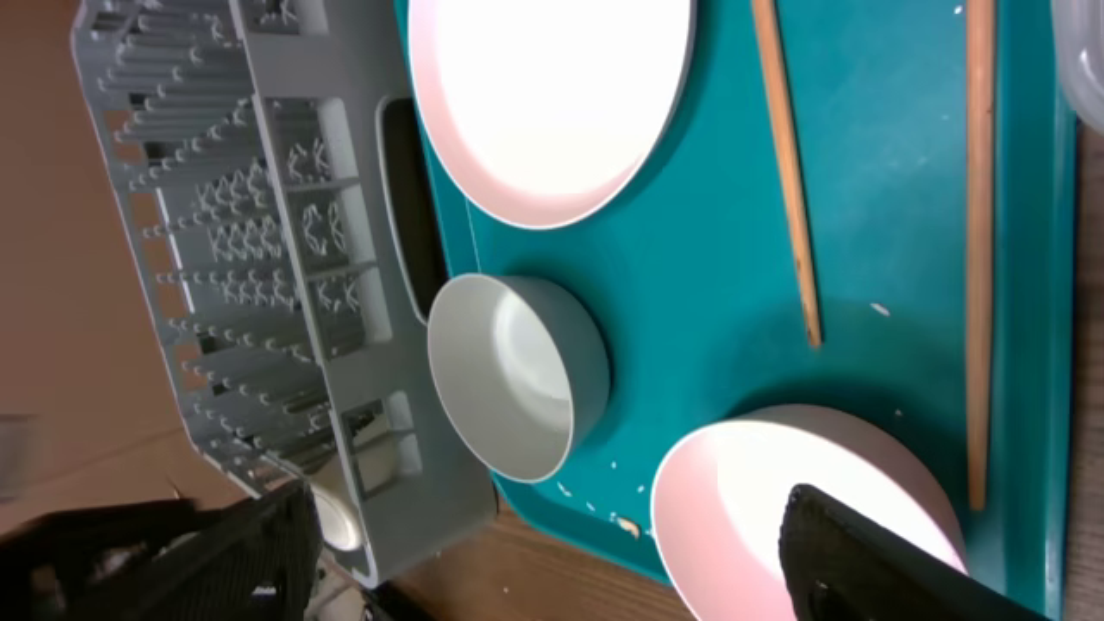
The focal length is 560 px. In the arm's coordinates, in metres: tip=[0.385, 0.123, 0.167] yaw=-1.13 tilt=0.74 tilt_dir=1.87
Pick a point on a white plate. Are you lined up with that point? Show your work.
White plate: pixel (549, 75)
Spot straight below the gripper: (846, 292)
Offset right in the picture ≈ -0.154 m
Offset up in the picture ≈ 0.083 m
Picture right, in the arm's axes = (cos(yaw), sin(yaw)) = (cos(-1.13), sin(-1.13)) = (0.427, -0.904)
Picture up, in the arm's axes = (-sin(yaw), cos(yaw)) = (0.904, 0.427)
Move = offset right × picture right + offset up × picture up = -0.154 × (0.427, -0.904) + 0.083 × (0.904, 0.427) = (0.009, 0.175) m
New position = tip + move = (0.385, 0.123) + (0.009, 0.175) = (0.394, 0.298) m
Length of the move = √(0.009² + 0.175²) = 0.175 m
Lined up (within 0.02 m)? 0.175 ≥ 0.02, so no
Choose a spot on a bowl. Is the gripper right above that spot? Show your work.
Bowl: pixel (520, 363)
Spot straight below the gripper: (846, 292)
Offset right in the picture ≈ -0.178 m
Offset up in the picture ≈ -0.084 m
Picture right, in the arm's axes = (cos(yaw), sin(yaw)) = (cos(-1.13), sin(-1.13)) = (0.427, -0.904)
Picture up, in the arm's axes = (-sin(yaw), cos(yaw)) = (0.904, 0.427)
Move = offset right × picture right + offset up × picture up = -0.178 × (0.427, -0.904) + (-0.084) × (0.904, 0.427) = (-0.152, 0.125) m
New position = tip + move = (0.385, 0.123) + (-0.152, 0.125) = (0.233, 0.248) m
Length of the move = √((-0.152)² + 0.125²) = 0.197 m
Lined up (within 0.02 m)? 0.197 ≥ 0.02, so no
